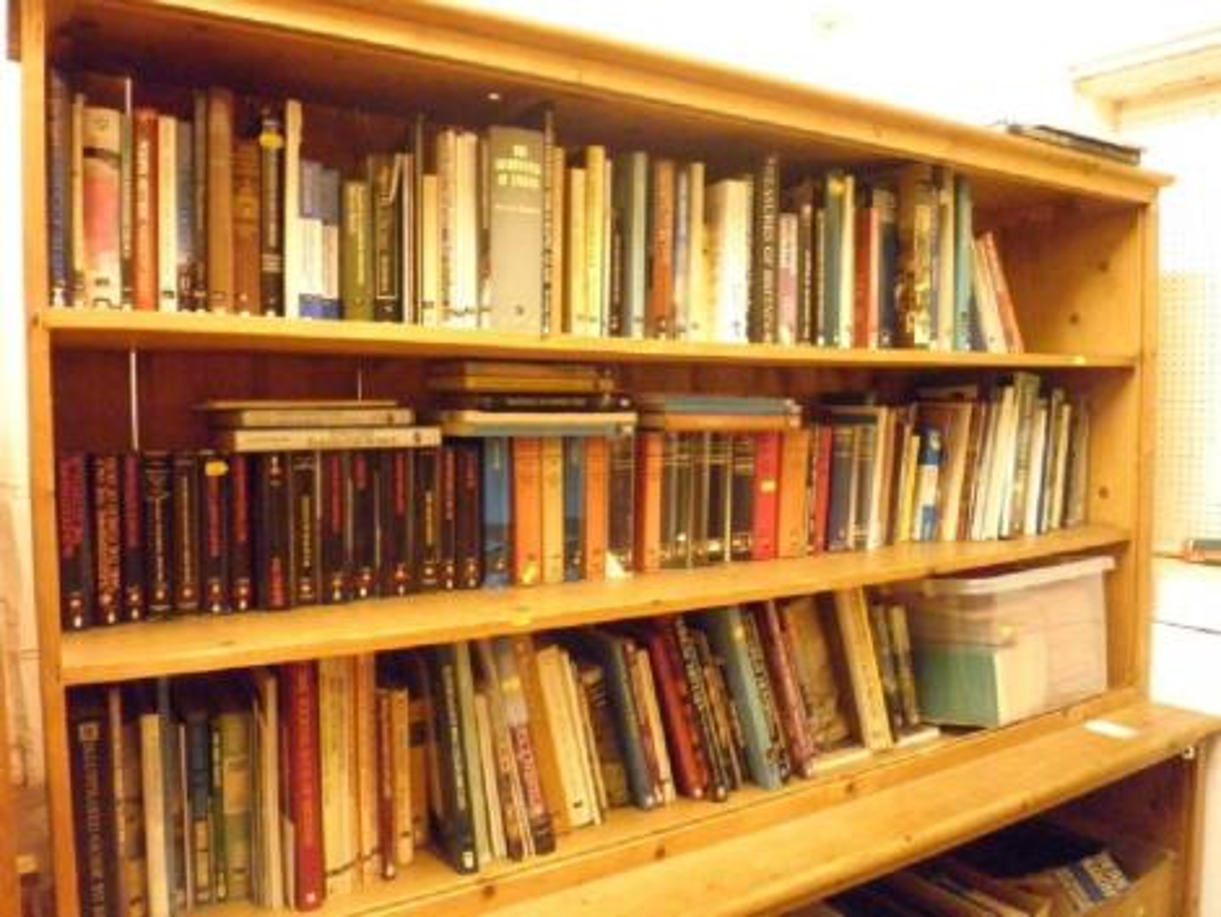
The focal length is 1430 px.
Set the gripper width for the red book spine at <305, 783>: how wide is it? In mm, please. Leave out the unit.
36
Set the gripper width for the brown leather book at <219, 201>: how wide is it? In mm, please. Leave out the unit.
24
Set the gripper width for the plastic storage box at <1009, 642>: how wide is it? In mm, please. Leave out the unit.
292
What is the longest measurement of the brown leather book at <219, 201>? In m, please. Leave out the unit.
0.230
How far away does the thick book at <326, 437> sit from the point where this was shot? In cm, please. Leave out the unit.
157.9
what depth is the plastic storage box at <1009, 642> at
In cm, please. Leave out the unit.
209.1
